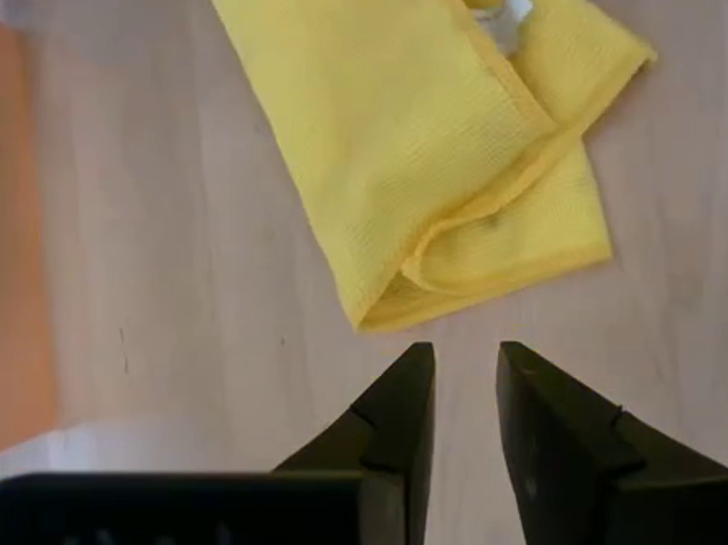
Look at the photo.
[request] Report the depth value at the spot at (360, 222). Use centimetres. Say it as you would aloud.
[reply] Nineteen centimetres.
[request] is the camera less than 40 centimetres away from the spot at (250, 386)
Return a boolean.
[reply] True
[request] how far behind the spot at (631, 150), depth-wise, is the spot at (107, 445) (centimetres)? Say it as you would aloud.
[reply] Thirteen centimetres.
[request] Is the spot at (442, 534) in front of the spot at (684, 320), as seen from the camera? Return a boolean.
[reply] False
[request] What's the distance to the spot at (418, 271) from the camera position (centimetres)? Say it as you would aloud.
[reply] Nineteen centimetres.
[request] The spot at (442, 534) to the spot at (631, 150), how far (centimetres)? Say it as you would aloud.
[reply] Fifteen centimetres.
